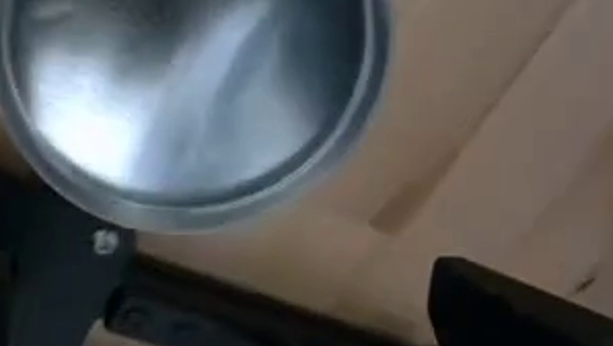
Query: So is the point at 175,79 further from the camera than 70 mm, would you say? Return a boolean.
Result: True
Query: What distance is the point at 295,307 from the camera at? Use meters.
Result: Around 0.269 m
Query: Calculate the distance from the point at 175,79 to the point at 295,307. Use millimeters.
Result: Around 176 mm
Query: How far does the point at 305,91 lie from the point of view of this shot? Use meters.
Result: Around 0.114 m
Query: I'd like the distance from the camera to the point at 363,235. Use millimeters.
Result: Around 262 mm
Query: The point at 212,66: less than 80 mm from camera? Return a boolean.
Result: False
